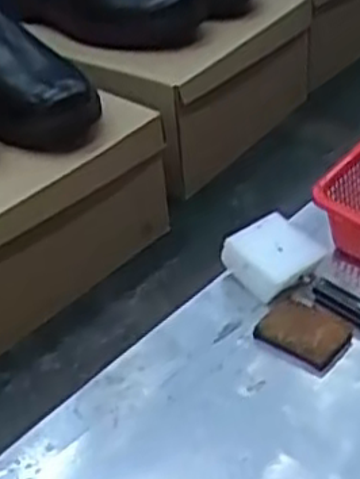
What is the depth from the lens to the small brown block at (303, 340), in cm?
69.1
